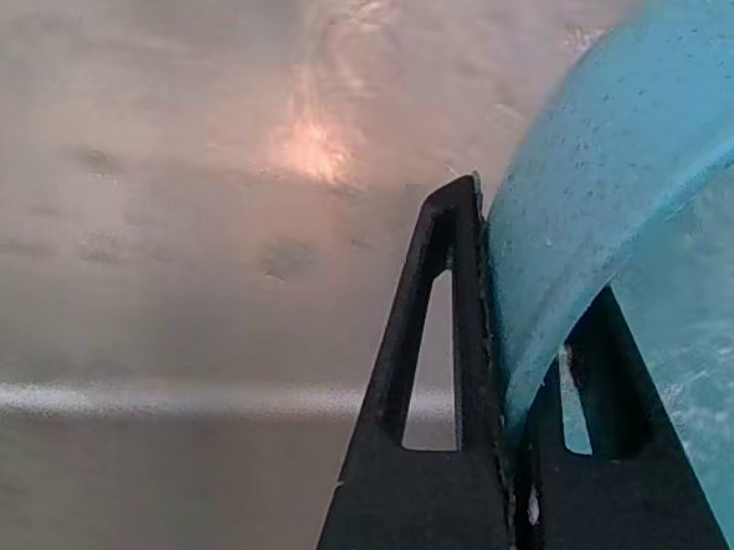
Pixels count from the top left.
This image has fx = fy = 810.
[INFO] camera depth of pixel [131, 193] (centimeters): 35.7
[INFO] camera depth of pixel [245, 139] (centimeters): 35.8
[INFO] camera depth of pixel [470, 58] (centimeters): 36.5
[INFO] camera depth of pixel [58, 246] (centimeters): 35.9
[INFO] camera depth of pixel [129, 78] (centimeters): 33.9
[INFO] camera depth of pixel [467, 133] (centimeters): 37.8
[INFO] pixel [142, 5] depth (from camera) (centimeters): 32.9
